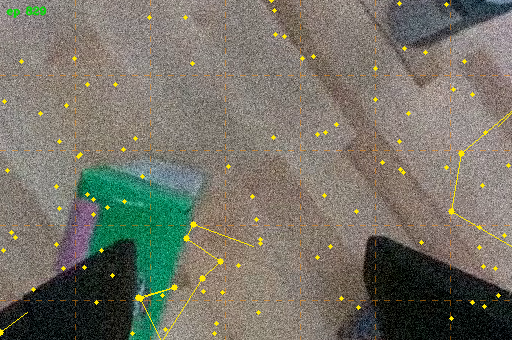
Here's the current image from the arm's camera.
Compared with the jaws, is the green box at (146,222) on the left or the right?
left
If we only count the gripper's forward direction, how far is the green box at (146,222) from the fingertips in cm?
4.5
